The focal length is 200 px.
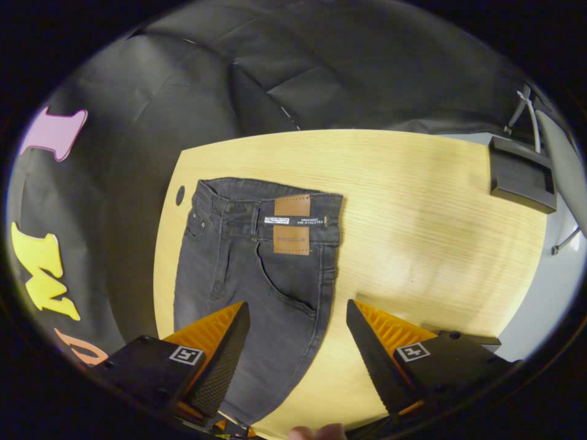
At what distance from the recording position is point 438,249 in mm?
124

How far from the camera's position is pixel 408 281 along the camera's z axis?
133mm

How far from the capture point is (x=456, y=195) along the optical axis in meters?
0.118

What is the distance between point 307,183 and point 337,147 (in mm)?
55

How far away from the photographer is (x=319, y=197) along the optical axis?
18.6 centimetres

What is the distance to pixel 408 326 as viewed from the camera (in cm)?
8.7

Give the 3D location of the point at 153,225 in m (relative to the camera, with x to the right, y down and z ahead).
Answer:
(-0.413, 0.016, 0.473)

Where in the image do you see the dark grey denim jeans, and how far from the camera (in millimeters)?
[258, 268], 220 millimeters

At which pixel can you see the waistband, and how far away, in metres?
(270,210), 0.222 metres

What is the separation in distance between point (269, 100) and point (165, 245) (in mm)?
706

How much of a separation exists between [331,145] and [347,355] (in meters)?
0.246

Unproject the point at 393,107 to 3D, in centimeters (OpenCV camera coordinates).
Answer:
(45.3, -58.7, 67.6)

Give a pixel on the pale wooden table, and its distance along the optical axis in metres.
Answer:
[422, 214], 0.135 metres

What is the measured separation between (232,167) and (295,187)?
14.9 cm

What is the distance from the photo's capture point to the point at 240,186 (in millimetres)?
271

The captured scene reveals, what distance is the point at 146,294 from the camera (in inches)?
18.25

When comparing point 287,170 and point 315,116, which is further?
point 315,116

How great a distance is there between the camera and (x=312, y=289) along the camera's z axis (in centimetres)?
17.5

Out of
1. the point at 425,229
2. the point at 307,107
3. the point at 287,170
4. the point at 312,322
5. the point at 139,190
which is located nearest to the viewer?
the point at 425,229
